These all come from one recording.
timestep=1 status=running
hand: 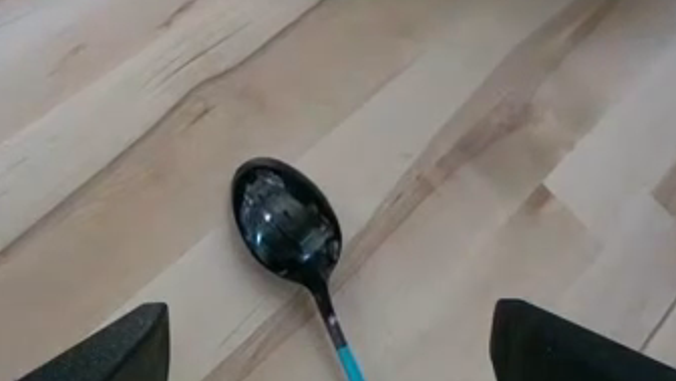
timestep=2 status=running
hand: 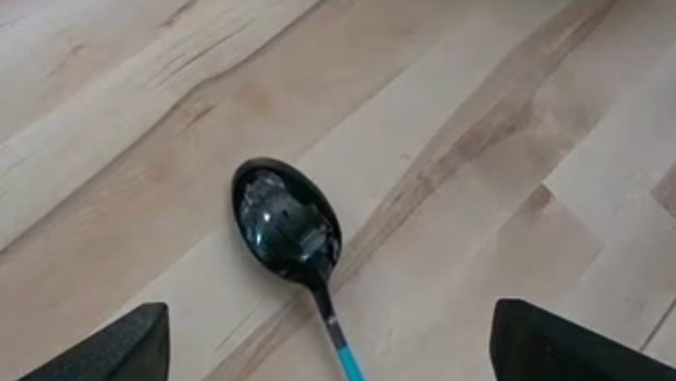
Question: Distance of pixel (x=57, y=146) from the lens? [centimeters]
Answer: ~27.2 centimeters

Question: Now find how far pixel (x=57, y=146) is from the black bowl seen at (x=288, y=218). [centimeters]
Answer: ~10.5 centimeters

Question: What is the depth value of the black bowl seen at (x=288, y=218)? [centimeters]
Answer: ~27.7 centimeters

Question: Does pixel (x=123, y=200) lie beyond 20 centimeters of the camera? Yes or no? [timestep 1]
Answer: yes

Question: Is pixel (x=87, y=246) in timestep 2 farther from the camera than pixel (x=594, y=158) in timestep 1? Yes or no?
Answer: no

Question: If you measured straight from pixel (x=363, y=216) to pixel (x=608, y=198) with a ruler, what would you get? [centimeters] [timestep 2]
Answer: ~13.3 centimeters

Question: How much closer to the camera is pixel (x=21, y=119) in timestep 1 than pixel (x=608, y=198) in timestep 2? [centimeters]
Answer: 7.3 centimeters

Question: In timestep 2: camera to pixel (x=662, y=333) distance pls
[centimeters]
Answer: ~32.5 centimeters

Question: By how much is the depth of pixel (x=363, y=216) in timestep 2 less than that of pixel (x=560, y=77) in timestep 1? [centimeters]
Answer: 6.4 centimeters

